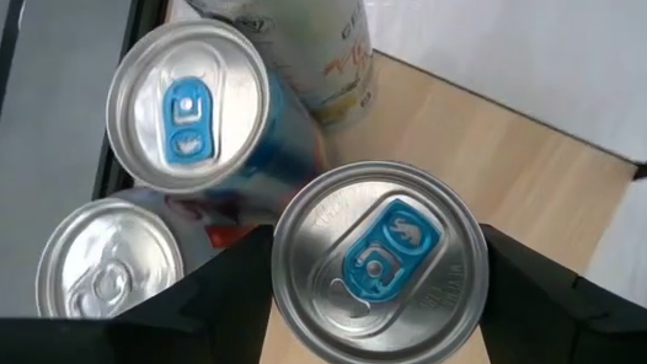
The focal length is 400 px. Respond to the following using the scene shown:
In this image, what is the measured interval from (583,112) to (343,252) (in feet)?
0.797

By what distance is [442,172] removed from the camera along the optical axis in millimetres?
226

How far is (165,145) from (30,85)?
1.628 meters

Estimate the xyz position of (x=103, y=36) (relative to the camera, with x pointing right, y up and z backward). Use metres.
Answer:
(-0.750, 0.498, -1.327)

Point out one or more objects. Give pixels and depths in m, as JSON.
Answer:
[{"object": "blue-tab can", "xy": [379, 258], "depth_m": 0.091}]

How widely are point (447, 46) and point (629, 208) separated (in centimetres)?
15.5

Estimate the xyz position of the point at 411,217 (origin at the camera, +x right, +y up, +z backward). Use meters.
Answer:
(0.020, -0.008, -0.092)

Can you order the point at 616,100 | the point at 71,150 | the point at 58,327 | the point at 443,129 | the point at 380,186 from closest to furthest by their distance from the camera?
the point at 58,327 → the point at 380,186 → the point at 443,129 → the point at 616,100 → the point at 71,150

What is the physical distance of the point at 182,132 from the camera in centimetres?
11.3

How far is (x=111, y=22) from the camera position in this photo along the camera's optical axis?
132.9 cm

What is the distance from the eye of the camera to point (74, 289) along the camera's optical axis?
123mm

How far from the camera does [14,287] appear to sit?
129.9 centimetres

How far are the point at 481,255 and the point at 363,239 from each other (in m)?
0.026

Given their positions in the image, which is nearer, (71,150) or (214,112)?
(214,112)

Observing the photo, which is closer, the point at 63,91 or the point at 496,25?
the point at 496,25

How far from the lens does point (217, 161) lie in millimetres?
112

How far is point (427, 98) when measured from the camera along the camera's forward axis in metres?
0.234

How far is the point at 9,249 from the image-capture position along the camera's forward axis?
1315 mm
